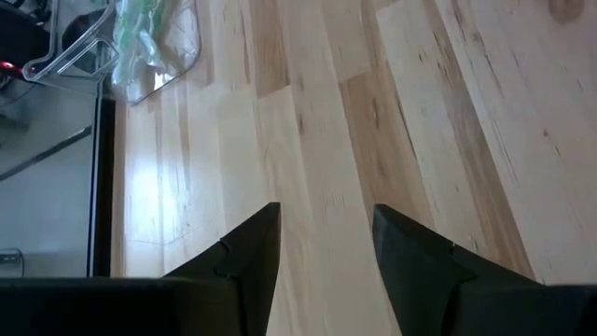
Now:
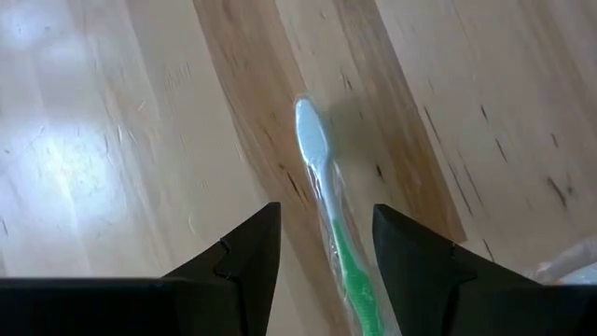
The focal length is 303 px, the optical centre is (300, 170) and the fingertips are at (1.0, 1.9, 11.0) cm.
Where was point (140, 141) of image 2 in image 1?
[295, 248]
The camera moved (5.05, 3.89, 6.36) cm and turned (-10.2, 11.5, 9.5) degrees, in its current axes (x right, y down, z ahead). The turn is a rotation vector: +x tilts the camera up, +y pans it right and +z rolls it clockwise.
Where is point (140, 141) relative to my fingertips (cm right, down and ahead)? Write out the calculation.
In image 1: (295, 248)
Lens distortion: small
Without the rotation = (295, 248) rotated by (10.2, -11.5, -9.5) degrees = (243, 198)
Shift in x = 243 - 140 = 103 px
Pixels from centre = 243 - 300 = -57 px
Depth = (focal length * move right - pixels from centre * move ahead) / shift = (303 * 5.05 - (-57) * 6.36) / 103 = (1530.15 - (-362.52)) / 103 = 1892.67 / 103 = 18.4 cm
Right of the camera = (x - centre x) * depth / focal length = (140 - 300) * 18.4 / 303 = -9.7 cm
Down from the camera = (y - centre y) * depth / focal length = (141 - 170) * 18.4 / 303 = -1.8 cm
From the fingertips = (right, down, depth) - fingertips = (-9.7, -1.8, 18.4) - (1.0, 1.9, 11.0) = (-10.7, -3.7, 7.4) cm
Between the fingers? no
